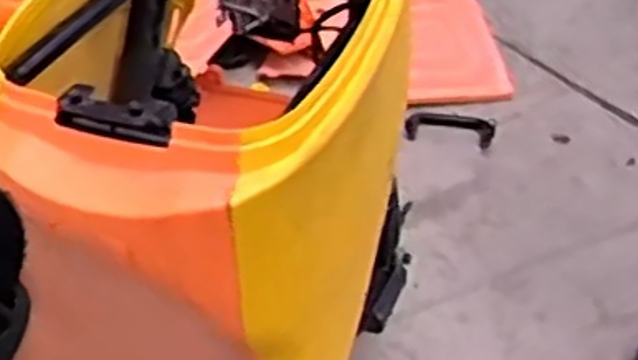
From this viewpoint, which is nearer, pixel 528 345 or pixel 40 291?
pixel 40 291

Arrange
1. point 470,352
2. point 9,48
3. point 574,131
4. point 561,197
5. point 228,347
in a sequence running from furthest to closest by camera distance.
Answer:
point 574,131 > point 561,197 > point 470,352 > point 9,48 > point 228,347

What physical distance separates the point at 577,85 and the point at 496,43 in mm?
193

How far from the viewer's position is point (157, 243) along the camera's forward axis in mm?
594

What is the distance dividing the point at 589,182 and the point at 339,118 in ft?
3.65

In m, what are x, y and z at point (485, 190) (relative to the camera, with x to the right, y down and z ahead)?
(0.275, 0.018, 1.580)

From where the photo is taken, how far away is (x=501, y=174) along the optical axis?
5.385 feet

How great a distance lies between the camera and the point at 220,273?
2.002 ft

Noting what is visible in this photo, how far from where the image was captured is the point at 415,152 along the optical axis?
1.64m

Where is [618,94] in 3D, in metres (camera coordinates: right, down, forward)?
(0.587, -0.166, 1.871)

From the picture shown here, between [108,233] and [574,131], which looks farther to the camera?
[574,131]

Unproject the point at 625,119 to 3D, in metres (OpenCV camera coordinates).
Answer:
(0.576, -0.113, 1.797)

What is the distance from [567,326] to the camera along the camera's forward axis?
4.413 ft

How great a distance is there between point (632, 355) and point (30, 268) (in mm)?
1197

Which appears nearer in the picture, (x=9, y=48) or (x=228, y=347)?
(x=228, y=347)

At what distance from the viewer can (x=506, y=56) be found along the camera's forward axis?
1977 mm

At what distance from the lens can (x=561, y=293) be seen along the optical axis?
140.5 cm

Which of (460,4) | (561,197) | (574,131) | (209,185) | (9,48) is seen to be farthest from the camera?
(460,4)

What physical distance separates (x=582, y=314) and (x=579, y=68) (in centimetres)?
77.1

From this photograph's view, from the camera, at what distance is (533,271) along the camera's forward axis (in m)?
1.44

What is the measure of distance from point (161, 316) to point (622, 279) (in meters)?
1.26

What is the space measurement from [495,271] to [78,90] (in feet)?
3.19

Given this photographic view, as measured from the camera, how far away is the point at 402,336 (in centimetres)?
132.4
